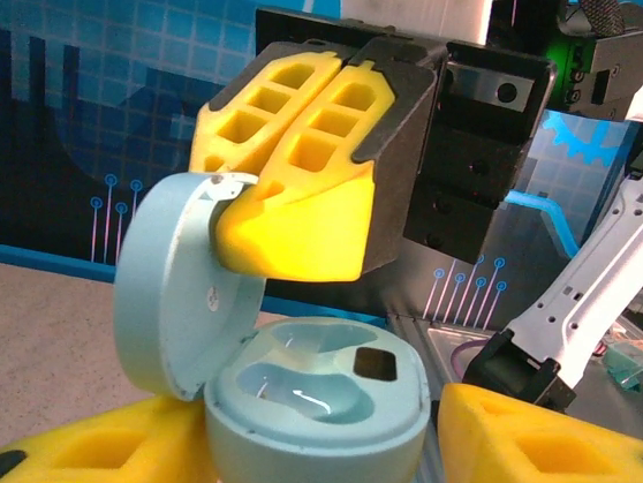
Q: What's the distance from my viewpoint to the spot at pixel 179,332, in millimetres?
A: 77
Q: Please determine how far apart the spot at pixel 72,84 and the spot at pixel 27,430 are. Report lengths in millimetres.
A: 440
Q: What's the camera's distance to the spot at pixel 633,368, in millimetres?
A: 689
